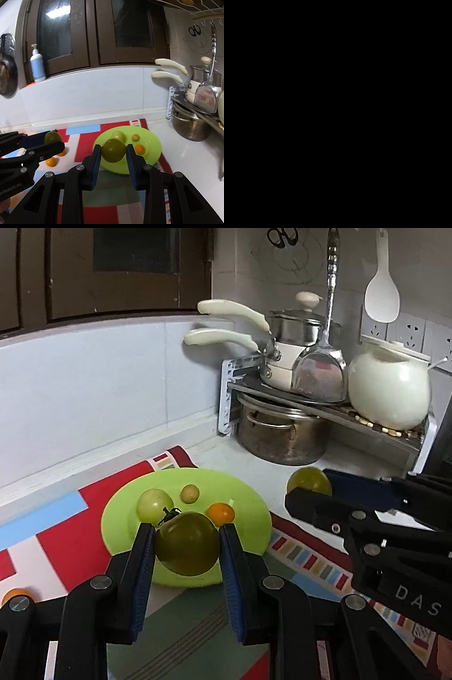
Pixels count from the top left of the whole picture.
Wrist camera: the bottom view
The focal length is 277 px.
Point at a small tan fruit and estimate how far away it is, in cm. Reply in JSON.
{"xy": [190, 493], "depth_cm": 38.8}
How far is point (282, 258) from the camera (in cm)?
42.8
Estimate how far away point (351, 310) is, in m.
0.454
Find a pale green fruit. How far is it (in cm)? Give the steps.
Pixel: (154, 505)
Edge pixels: (140, 520), (165, 491)
Span in the image = √((165 − 140)² + (520 − 491)²) = 38 px
Actual span ≈ 4.9 cm
Depth = focal length × actual span / span in the image = 277 × 4.9 / 38 = 35.7 cm
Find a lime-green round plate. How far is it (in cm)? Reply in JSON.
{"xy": [248, 502], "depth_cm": 38.3}
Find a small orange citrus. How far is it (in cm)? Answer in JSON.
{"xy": [220, 513], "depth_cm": 34.3}
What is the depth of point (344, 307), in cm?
46.3
